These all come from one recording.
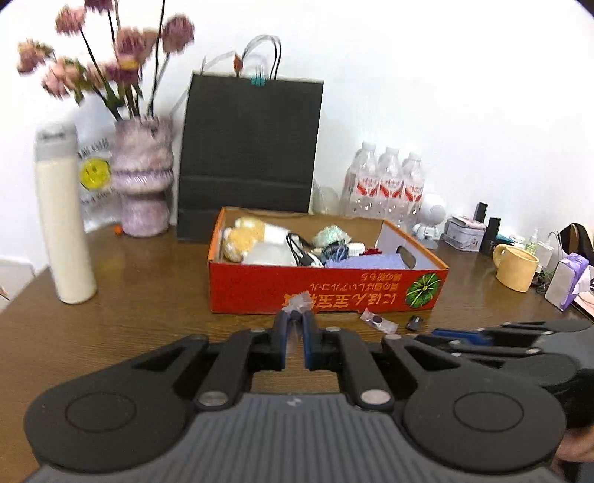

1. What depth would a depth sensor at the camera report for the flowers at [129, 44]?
27.6 centimetres
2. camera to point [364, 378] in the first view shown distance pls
6.7 centimetres
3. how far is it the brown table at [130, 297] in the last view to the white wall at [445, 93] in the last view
82.2 centimetres
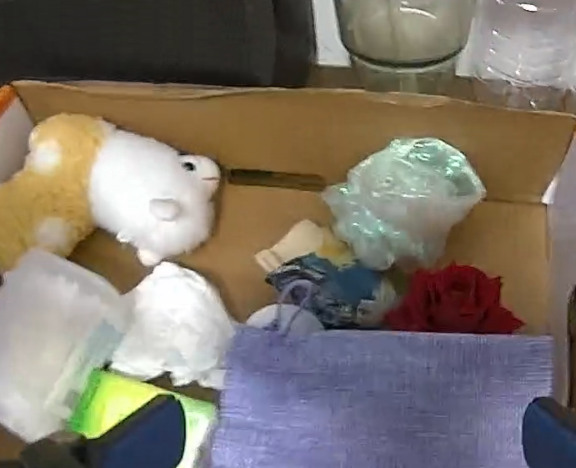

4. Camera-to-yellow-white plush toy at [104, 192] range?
31.9 centimetres
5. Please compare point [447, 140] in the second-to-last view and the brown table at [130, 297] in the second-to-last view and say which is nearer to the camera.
the brown table at [130, 297] in the second-to-last view
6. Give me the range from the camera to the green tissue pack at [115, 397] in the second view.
27.1 centimetres
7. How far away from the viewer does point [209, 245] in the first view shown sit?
51.5 centimetres
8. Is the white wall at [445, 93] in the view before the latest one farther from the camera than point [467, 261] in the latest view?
yes
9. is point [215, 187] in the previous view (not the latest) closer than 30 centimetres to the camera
no
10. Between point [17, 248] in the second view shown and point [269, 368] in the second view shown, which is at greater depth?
point [17, 248] in the second view shown
